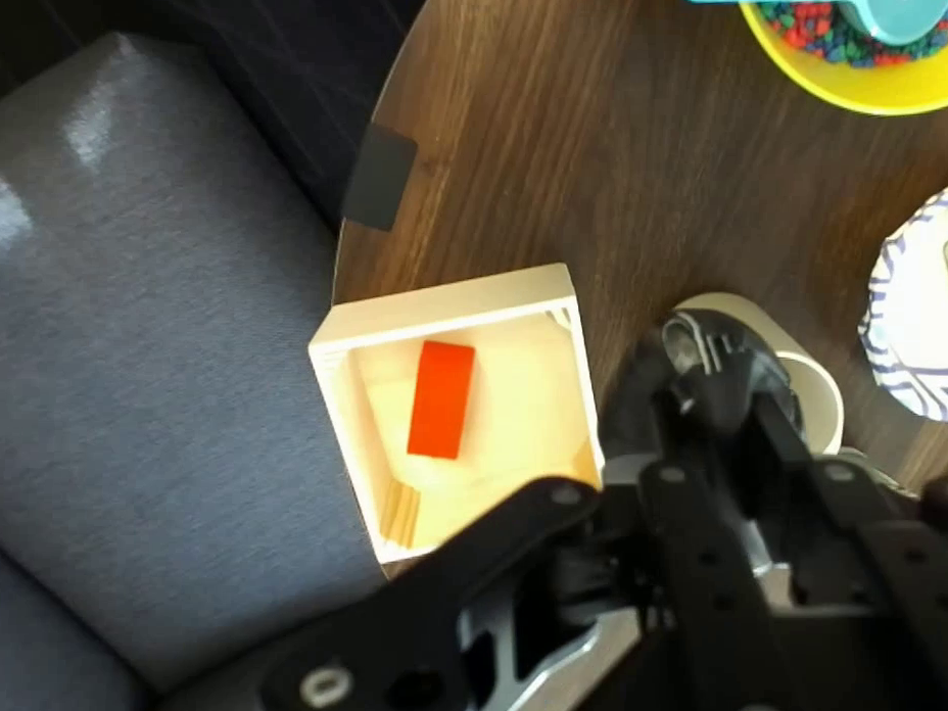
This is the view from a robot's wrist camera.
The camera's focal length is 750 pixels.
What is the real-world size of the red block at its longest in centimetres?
6.5
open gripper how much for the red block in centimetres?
3.0
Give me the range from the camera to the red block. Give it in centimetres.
41.7
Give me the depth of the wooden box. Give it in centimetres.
38.9
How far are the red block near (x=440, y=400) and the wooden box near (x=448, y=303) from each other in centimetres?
6.0
